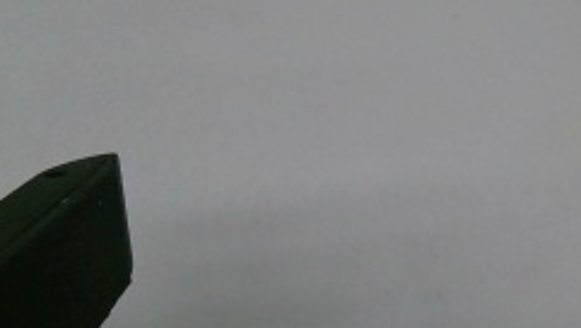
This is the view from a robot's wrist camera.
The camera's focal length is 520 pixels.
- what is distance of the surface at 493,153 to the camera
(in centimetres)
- Looks like 20.0 cm.
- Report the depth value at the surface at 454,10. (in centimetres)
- I'd estimate 24.7 cm.
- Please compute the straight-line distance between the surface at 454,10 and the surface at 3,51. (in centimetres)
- I'd say 19.4 cm.
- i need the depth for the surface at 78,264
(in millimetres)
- Depth: 78 mm.
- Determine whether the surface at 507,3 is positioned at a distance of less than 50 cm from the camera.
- yes
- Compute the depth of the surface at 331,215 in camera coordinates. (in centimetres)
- Maybe 17.8 cm.
